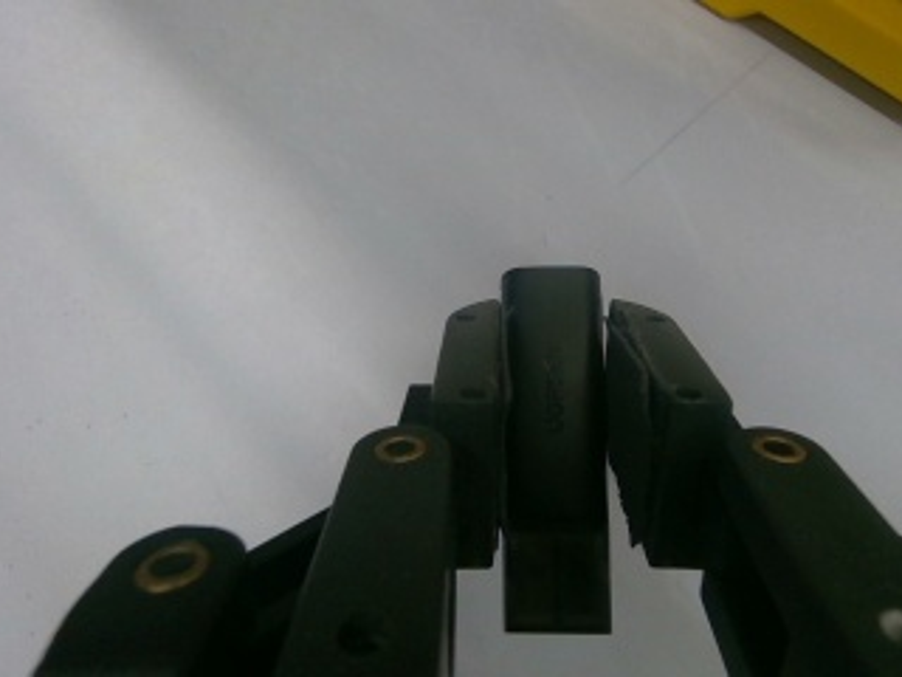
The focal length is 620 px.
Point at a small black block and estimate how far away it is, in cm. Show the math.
Pixel: (553, 424)
Edge pixels: (548, 268), (558, 632)
Span in the image = √((558 − 548)² + (632 − 268)²) = 364 px
True span ≈ 5.6 cm
Depth = focal length × true span ÷ span in the image = 620 × 5.6 ÷ 364 = 9.5 cm
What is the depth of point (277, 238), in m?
0.162
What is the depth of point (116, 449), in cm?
13.8
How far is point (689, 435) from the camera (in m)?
0.075
